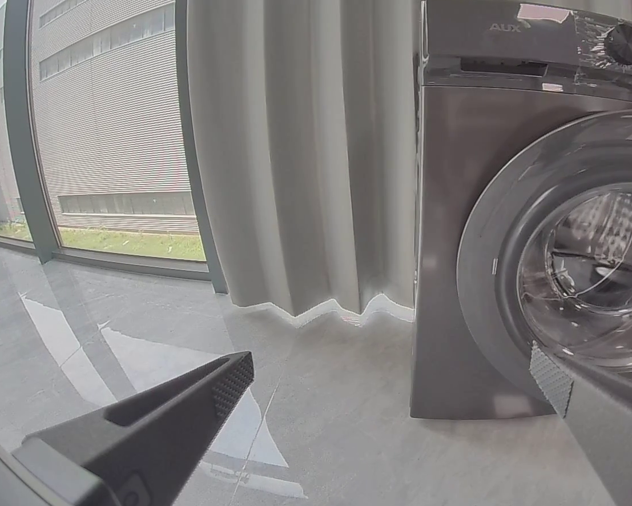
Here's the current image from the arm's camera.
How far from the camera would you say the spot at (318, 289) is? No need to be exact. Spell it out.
One thousand sixty-four millimetres
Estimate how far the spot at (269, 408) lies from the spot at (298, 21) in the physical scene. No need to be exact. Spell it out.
One thousand forty-one millimetres
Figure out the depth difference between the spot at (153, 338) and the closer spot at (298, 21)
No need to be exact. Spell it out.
Three hundred sixty-one millimetres
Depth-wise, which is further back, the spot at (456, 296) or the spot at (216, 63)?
The spot at (216, 63)
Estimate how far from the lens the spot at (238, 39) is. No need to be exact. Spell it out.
Seven hundred forty millimetres
